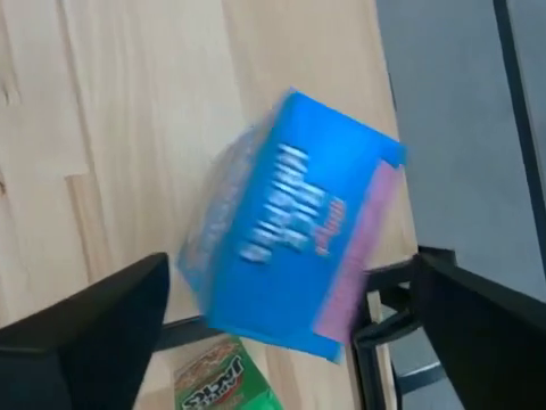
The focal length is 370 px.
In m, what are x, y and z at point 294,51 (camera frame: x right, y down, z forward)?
(0.013, -0.097, 0.234)

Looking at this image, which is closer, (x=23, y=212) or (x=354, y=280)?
(x=354, y=280)

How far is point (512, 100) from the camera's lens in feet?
4.97

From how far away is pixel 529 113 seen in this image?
5.060 feet

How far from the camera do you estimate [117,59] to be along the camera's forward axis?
203 mm

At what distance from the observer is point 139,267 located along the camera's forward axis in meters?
0.09

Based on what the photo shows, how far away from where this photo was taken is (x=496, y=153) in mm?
1486

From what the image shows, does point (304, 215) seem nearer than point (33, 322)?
No

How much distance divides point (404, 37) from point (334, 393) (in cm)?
131.9

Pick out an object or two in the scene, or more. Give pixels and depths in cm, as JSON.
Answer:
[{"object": "blue cereal box", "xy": [281, 246], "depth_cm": 9.8}]

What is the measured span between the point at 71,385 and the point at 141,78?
7.25 inches

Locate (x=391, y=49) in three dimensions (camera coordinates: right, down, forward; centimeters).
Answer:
(42.5, -55.7, 133.9)

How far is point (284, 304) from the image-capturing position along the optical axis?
0.321ft

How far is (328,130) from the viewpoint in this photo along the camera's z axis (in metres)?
0.10

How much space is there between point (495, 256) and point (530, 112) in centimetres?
61.5

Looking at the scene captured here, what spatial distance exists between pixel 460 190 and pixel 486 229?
0.642 feet

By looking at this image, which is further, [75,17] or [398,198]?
[398,198]

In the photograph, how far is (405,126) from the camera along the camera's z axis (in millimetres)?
1357
